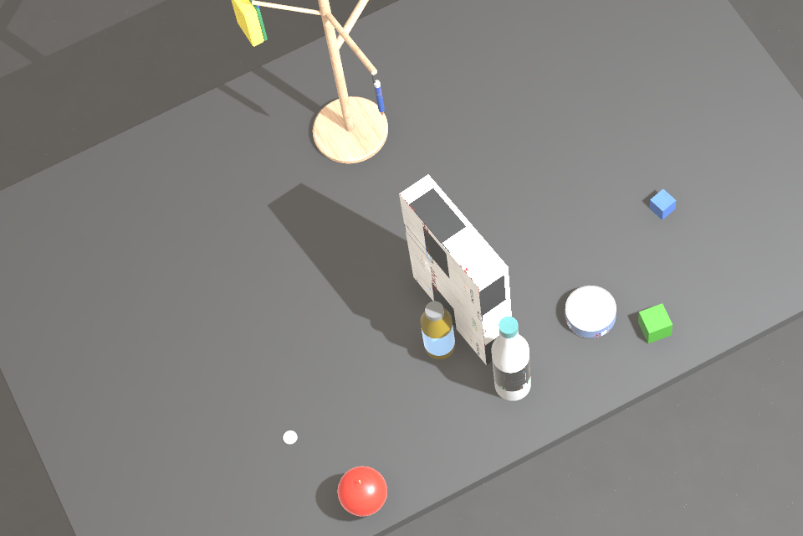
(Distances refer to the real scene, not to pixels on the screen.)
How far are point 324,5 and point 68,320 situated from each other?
0.721 metres

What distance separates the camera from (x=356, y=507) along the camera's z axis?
2.890 m

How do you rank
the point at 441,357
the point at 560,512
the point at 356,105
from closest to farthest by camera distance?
the point at 441,357 < the point at 356,105 < the point at 560,512

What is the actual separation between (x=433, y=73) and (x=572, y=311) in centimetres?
55.6

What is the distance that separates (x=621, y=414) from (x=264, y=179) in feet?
3.184

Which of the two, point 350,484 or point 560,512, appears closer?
point 350,484

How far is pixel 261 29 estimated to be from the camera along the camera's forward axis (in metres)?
2.977

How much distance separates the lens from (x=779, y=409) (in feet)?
12.203

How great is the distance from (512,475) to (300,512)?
84.5 cm

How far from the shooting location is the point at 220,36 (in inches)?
167.47

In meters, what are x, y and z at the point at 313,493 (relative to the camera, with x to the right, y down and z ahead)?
(-0.144, 0.367, 2.967)

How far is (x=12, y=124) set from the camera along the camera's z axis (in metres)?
4.191

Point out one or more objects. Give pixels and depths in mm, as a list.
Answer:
- sponge (250, 21): 2941 mm
- bottle (437, 331): 2965 mm

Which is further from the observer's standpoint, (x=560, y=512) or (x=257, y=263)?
(x=560, y=512)

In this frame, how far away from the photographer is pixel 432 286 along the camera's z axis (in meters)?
3.050

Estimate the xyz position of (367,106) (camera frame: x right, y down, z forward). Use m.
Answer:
(-0.061, -0.289, 3.277)

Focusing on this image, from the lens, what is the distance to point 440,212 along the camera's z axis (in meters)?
2.846

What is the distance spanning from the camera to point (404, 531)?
367.0 centimetres
